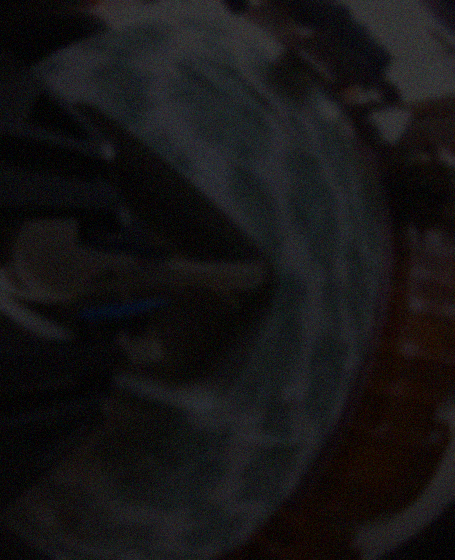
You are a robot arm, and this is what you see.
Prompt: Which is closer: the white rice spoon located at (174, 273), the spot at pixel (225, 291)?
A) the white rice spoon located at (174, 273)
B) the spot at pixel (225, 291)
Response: A

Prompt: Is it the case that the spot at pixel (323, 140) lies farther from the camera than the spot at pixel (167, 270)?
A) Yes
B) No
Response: A

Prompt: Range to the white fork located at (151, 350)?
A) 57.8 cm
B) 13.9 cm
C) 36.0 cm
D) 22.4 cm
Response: B

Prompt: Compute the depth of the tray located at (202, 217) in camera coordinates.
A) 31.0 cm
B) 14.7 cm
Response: B

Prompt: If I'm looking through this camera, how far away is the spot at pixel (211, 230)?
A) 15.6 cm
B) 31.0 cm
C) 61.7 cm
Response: A

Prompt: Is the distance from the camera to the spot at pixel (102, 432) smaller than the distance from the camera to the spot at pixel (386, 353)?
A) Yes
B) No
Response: A

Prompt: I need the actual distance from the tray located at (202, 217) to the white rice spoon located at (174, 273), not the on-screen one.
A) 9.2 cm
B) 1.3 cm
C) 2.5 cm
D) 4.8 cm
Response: D

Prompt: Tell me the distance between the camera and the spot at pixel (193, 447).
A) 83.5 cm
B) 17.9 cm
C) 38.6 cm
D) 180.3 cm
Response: B

